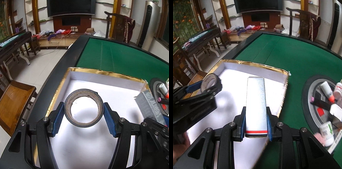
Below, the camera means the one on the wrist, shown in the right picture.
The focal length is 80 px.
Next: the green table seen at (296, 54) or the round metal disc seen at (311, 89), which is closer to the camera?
The round metal disc
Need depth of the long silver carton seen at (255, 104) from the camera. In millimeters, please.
107 millimeters
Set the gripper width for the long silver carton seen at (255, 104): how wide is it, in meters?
0.027 meters
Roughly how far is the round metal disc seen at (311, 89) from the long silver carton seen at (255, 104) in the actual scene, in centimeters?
18.6 centimeters
